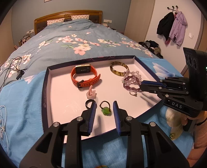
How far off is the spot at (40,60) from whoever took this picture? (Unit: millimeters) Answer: I'd estimate 308 mm.
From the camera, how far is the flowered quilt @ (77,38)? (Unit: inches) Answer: Its depth is about 23.8 in.
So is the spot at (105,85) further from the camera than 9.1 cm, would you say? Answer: Yes.
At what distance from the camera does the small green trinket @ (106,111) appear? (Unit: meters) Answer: 0.141 m from the camera.
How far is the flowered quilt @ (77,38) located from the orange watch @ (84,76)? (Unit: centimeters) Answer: About 58.1 cm.
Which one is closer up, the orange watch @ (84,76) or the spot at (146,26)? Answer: The orange watch @ (84,76), I think.
